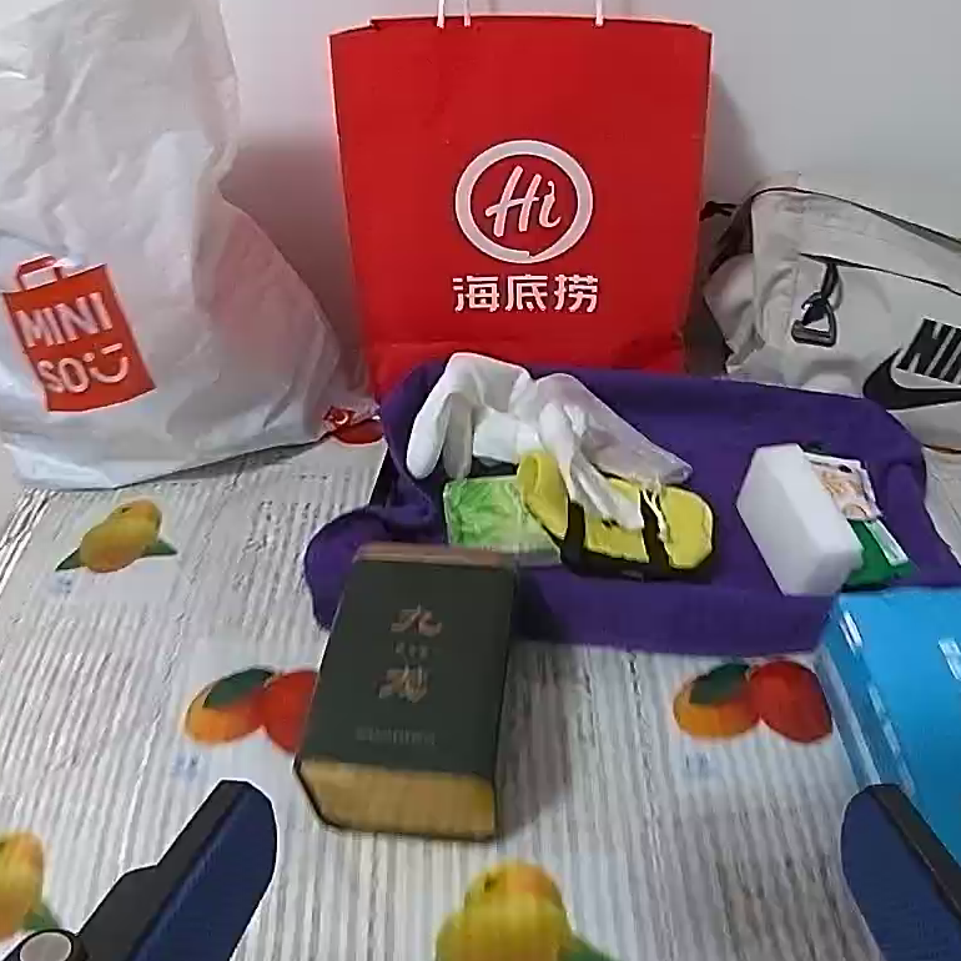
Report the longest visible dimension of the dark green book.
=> 128 millimetres
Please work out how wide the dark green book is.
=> 77 millimetres
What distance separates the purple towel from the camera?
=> 527 millimetres
